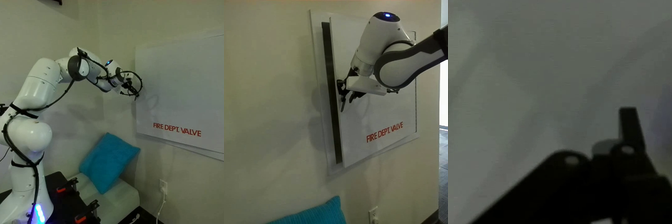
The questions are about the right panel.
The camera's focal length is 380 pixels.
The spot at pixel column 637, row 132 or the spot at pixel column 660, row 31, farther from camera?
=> The spot at pixel column 660, row 31 lies farther out.
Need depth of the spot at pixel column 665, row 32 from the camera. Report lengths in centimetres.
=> Its depth is about 22.0 cm.
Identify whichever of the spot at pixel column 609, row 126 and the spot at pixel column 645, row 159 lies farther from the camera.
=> The spot at pixel column 609, row 126 is the more distant one.
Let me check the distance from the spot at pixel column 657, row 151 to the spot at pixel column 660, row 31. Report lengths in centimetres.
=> About 7.2 cm, straight-line.
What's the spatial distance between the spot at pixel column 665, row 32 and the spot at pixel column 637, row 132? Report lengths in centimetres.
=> About 10.1 cm, straight-line.
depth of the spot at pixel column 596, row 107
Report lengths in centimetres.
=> Close to 23.1 cm.
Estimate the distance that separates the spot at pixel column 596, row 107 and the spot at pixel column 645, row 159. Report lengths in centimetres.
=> I get 11.1 cm.
